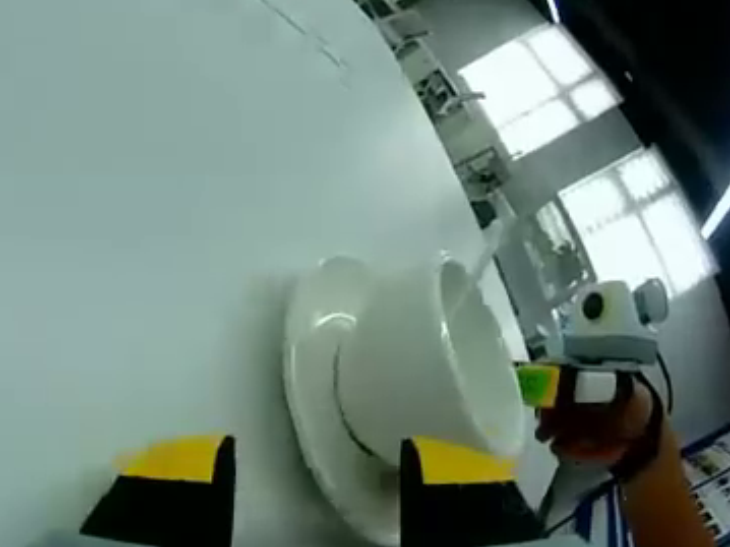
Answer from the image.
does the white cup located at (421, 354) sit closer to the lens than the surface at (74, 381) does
no
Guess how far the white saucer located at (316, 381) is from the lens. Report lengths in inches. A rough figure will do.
It's about 7 inches away.
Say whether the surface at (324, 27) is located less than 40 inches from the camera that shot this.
yes
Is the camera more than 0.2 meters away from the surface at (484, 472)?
no
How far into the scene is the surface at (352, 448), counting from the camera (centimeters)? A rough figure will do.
Approximately 19 centimeters.
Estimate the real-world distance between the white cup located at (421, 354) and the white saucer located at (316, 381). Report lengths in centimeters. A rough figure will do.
Close to 5 centimeters.
